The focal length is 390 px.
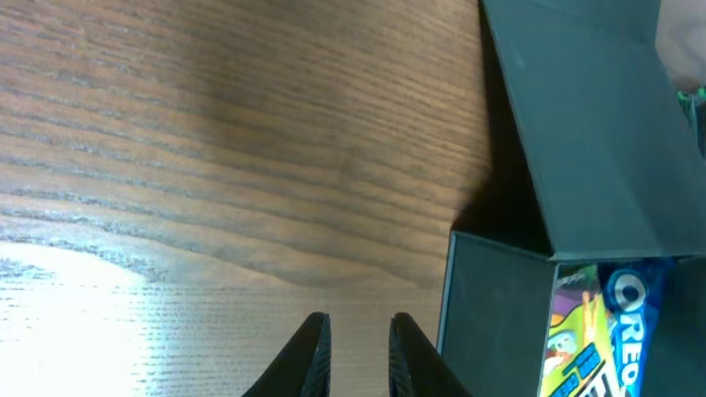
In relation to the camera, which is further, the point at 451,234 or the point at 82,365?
the point at 451,234

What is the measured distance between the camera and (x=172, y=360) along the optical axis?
0.654ft

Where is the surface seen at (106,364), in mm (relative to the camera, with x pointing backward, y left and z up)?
(-187, 119, -80)

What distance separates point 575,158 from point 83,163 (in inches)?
10.11

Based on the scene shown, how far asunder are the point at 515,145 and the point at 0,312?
30.5 cm

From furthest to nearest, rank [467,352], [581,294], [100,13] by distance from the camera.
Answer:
[581,294], [467,352], [100,13]

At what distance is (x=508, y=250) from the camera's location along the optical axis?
22.0cm

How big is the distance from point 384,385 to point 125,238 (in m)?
0.182

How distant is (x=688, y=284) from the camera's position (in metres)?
0.292

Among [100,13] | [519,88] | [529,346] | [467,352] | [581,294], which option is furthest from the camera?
[581,294]

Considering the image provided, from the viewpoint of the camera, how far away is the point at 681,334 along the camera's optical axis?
0.293 meters

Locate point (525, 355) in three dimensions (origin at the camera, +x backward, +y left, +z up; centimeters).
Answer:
(-20.8, -9.4, -8.5)

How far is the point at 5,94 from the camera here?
159 mm

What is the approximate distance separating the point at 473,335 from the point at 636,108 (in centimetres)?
20.5

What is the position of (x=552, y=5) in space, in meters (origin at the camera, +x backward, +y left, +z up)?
(-0.275, -0.144, 0.140)

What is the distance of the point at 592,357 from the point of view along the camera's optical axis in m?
0.290

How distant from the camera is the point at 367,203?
23.4 centimetres

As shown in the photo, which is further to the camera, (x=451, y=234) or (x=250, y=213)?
(x=451, y=234)

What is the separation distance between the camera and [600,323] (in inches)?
11.38

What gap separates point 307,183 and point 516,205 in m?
0.163

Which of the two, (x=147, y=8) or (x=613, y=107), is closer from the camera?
(x=147, y=8)

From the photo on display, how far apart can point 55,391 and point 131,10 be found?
0.179m

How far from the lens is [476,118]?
0.852 feet
